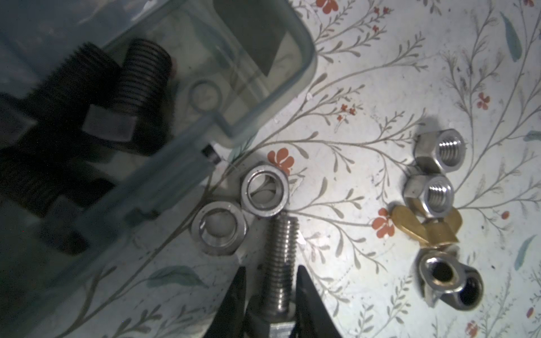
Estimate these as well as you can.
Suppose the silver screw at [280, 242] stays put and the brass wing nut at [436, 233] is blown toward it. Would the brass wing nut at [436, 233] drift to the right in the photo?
No
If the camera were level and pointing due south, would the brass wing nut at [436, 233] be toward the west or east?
West
